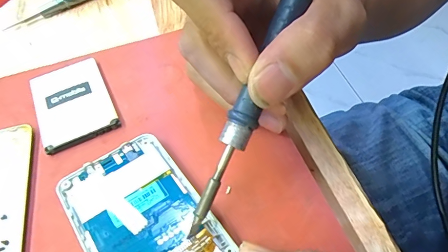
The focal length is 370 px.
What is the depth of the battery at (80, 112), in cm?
21.0
